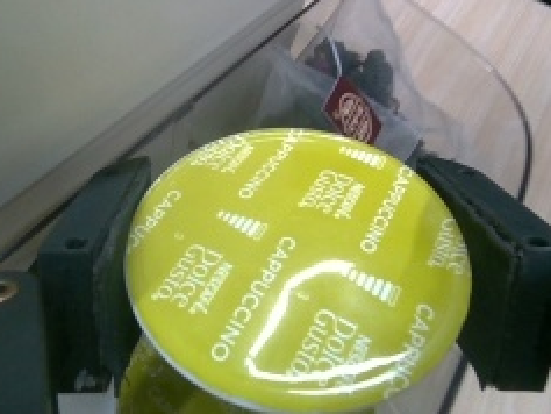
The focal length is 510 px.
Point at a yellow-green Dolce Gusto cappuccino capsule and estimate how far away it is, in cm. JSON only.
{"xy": [298, 273], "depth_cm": 6.7}
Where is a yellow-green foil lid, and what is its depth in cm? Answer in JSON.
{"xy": [168, 412], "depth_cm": 8.2}
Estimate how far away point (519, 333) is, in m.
0.07
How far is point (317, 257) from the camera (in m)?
0.07
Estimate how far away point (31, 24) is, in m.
0.08
